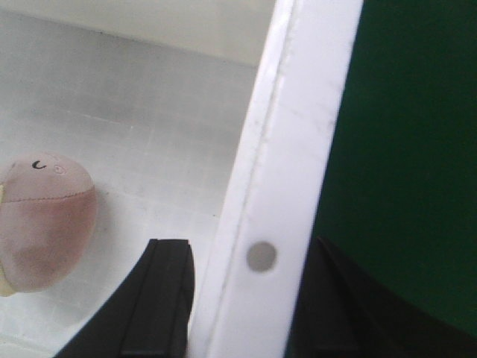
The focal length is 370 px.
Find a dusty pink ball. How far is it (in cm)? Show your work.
Pixel: (45, 223)
Opposite edges: (48, 154), (48, 286)
Span in pixels = 286 − 154 = 132 px
True span ≈ 9.3 cm
Depth = focal length × true span / span in pixels = 370 × 9.3 / 132 = 26.1 cm
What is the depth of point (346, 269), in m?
0.095
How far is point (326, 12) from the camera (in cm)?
8.9
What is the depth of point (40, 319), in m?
0.293
